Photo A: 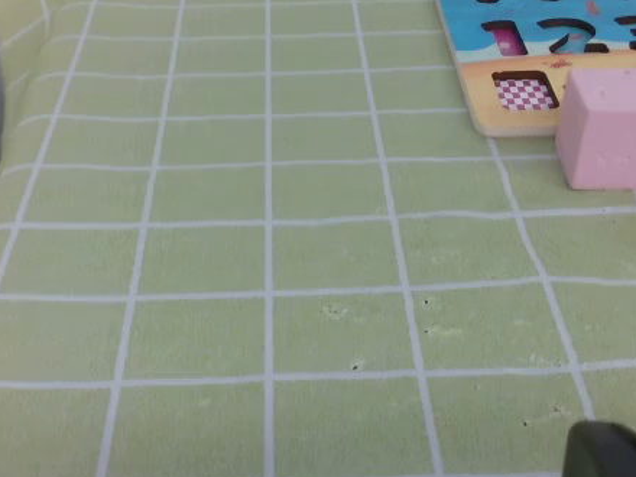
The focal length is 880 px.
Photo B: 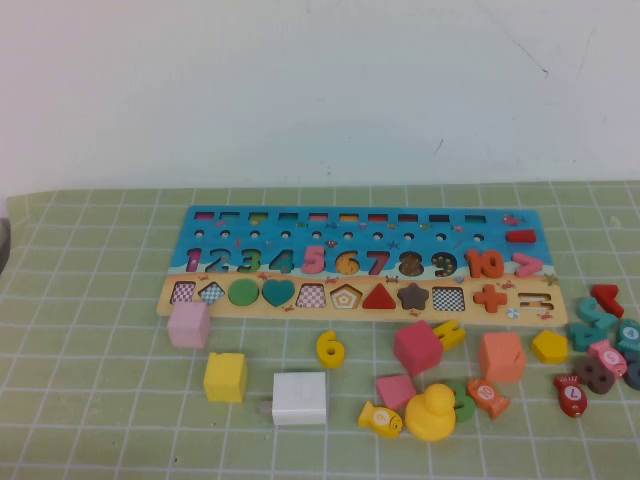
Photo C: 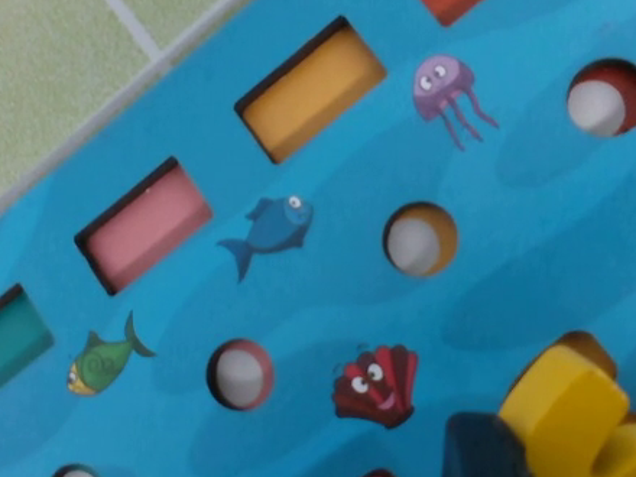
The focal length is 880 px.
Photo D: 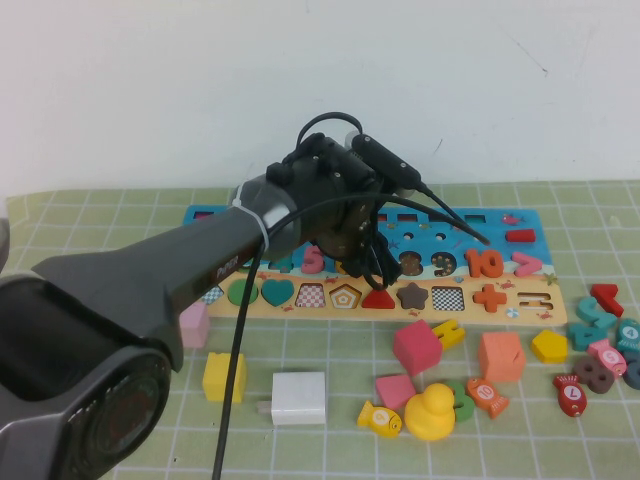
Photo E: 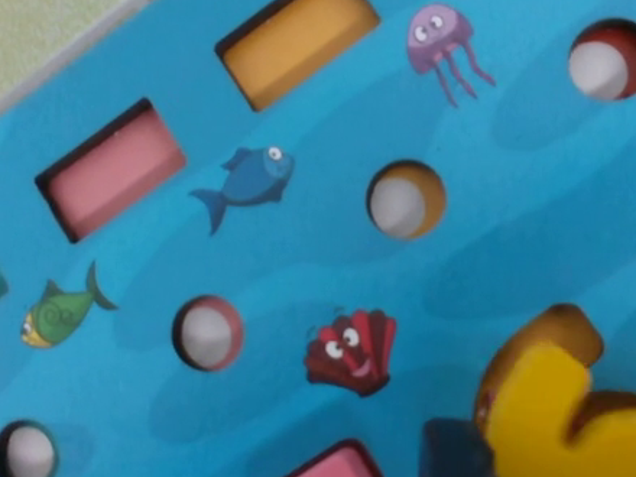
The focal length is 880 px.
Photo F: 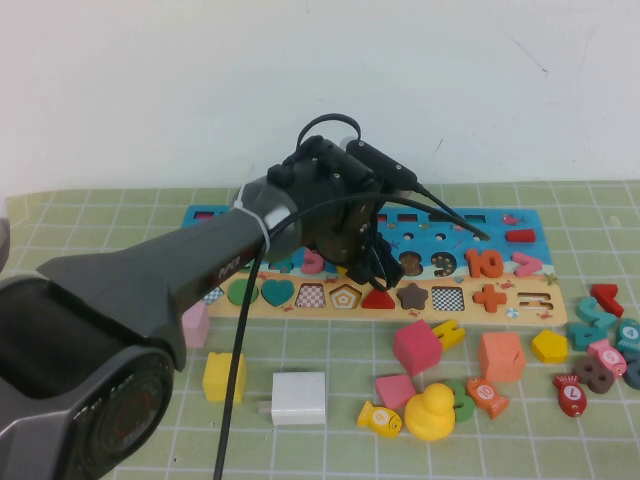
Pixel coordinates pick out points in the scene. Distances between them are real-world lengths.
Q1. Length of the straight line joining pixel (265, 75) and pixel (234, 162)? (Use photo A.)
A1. 8.2cm

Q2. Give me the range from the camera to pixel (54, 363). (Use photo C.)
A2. 17.0cm

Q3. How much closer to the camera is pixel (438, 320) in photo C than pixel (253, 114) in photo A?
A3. 27.4cm

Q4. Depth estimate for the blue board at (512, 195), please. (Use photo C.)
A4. 15.1cm

